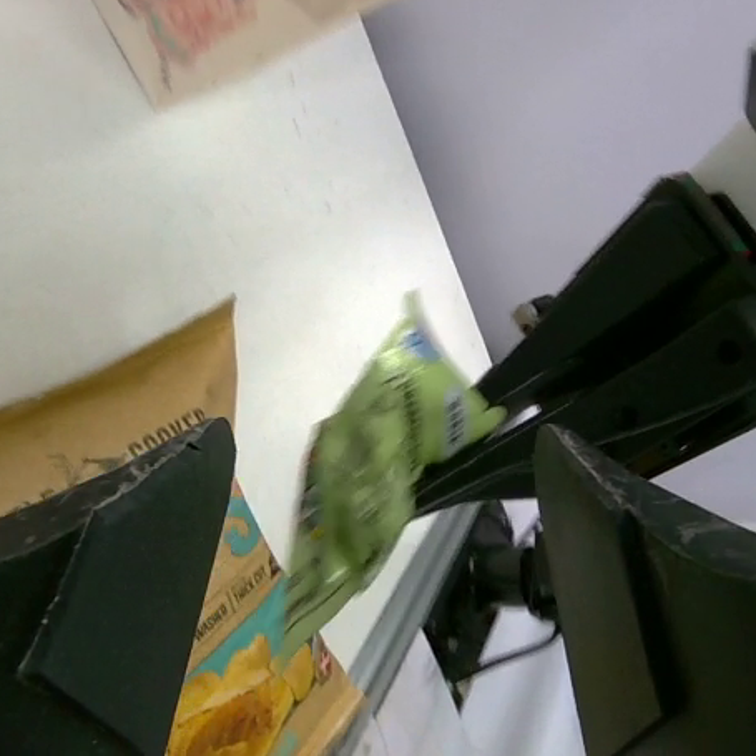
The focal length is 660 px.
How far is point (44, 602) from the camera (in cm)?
7.5
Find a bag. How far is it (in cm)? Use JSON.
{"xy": [193, 24], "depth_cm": 37.8}
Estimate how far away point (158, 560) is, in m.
0.108
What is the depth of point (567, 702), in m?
0.826
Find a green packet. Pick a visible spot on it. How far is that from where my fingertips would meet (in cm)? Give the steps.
Where the fingertips would meet: at (381, 437), depth: about 14.9 cm
Green packet: at (411, 414), depth: about 17.4 cm
Ahead = object depth - fingertip depth = 17.4 - 14.9 = 2.5 cm
Right of the fingertips: about 0.7 cm
Down from the fingertips: about -0.3 cm
Distance = sqrt(ahead^2 + right^2 + down^2) = sqrt(2.5^2 + 0.7^2 + (-0.3)^2) = 2.6 cm
